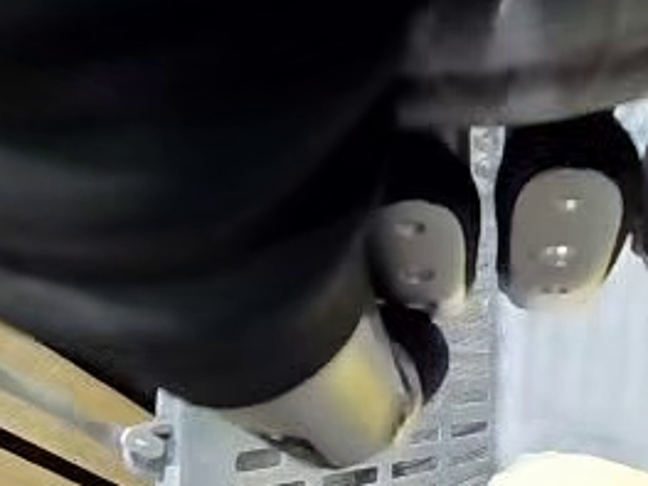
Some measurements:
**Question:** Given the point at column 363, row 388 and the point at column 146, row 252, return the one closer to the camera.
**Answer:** the point at column 146, row 252

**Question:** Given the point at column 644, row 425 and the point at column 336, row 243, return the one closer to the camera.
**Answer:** the point at column 336, row 243

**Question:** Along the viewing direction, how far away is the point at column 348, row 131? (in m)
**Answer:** 0.065 metres

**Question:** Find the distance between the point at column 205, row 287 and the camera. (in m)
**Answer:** 0.067 metres

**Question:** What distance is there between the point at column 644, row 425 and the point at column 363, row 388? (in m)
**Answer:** 0.258 metres

